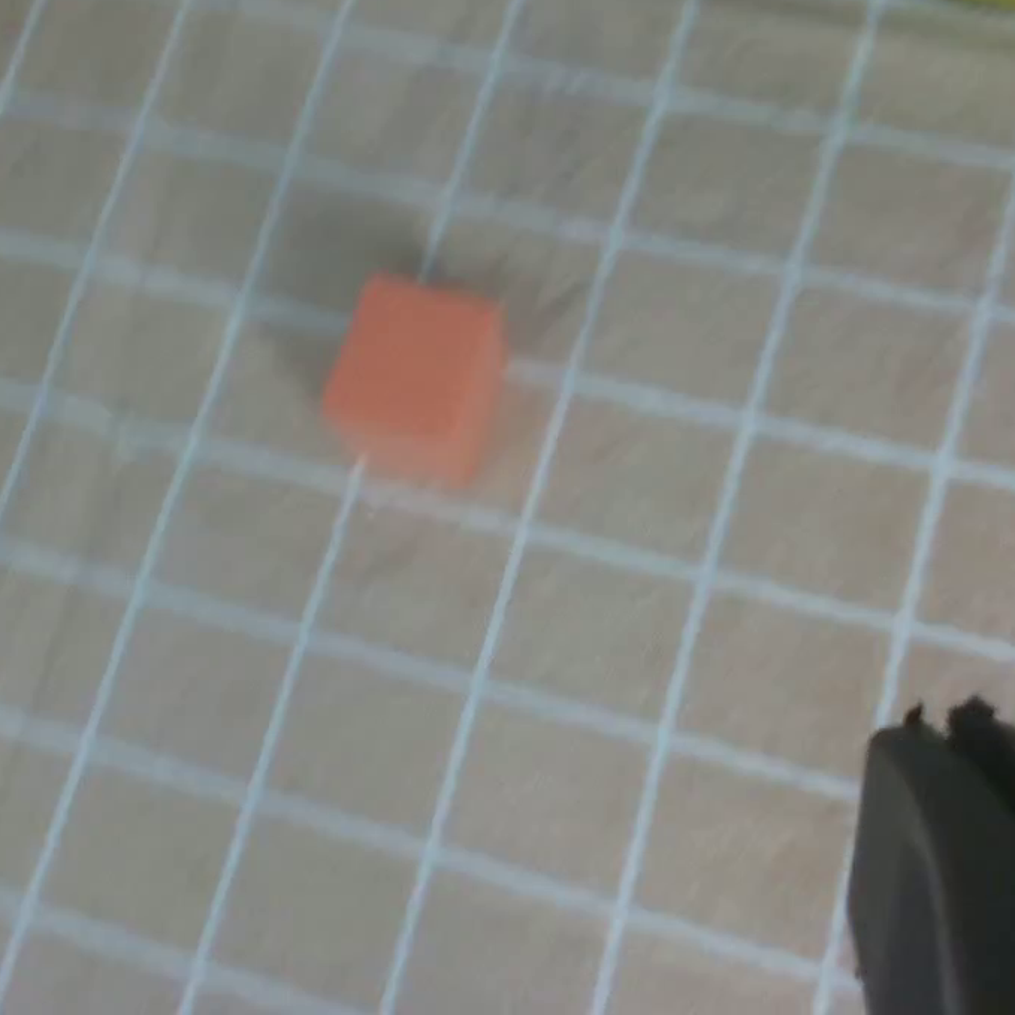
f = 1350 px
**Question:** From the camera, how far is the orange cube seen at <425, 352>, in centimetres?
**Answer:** Looks like 32.8 centimetres.

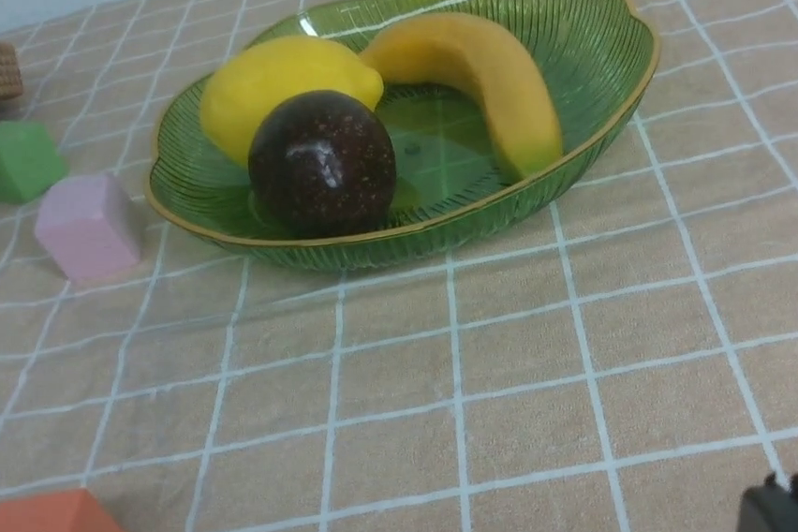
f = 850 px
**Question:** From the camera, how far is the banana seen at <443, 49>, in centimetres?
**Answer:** Looks like 42.9 centimetres.

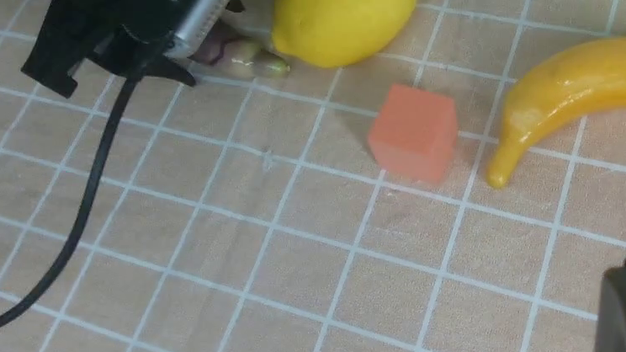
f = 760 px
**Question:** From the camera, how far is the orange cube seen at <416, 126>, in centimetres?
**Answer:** Looks like 38.7 centimetres.

